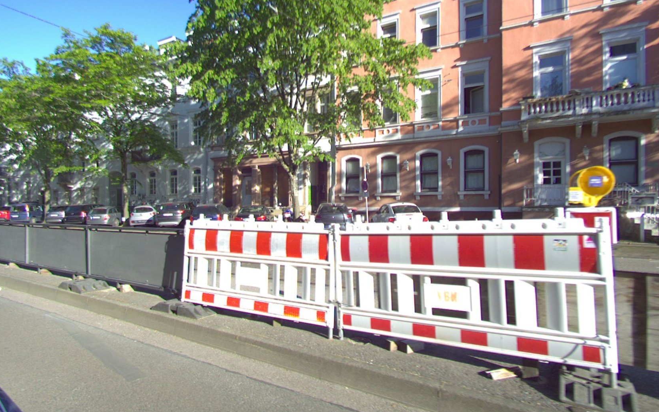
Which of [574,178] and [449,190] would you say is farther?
[449,190]

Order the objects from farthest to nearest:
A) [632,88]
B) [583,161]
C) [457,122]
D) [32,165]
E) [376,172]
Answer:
[32,165] → [376,172] → [457,122] → [583,161] → [632,88]

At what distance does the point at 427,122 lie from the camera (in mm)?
21286

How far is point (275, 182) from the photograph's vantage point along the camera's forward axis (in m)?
26.6

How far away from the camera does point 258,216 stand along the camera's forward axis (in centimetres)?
1945

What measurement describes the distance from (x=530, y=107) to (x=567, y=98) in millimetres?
1358

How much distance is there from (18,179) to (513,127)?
51.6 m

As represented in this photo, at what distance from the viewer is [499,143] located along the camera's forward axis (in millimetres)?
19684

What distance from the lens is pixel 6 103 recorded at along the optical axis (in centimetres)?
2547

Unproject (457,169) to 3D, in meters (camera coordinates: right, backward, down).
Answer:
(6.55, -20.67, -1.81)

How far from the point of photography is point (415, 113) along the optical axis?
21.6m

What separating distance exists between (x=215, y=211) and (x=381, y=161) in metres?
9.66

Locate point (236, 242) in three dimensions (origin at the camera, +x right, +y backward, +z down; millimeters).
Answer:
(-3783, -16044, 1450)

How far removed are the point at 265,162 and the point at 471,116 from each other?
13216mm

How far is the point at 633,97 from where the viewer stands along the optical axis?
15.9 metres

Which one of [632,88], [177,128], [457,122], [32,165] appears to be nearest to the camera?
[632,88]

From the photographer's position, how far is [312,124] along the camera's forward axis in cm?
2134

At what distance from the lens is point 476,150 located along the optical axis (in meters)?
20.4

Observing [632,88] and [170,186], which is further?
[170,186]

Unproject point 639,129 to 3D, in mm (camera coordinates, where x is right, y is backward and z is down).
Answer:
(12402, -16495, -2975)

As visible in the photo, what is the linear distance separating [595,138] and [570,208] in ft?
11.1

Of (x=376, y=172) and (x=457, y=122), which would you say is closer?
(x=457, y=122)

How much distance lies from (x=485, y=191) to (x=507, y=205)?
1356 mm
